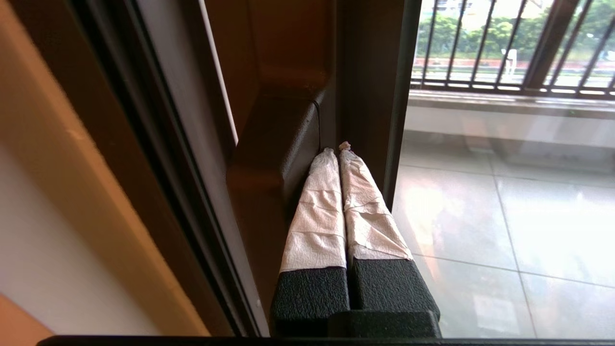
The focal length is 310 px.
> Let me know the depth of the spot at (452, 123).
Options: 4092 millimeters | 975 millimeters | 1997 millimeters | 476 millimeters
1997 millimeters
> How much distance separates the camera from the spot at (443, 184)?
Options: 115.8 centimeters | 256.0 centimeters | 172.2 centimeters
172.2 centimeters
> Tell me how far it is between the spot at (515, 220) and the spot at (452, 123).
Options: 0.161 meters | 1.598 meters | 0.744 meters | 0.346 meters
0.744 meters
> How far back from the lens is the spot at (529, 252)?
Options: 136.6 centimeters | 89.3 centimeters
136.6 centimeters
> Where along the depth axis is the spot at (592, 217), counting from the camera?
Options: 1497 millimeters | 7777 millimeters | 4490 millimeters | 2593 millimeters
1497 millimeters
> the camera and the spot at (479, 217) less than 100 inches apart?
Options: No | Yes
Yes
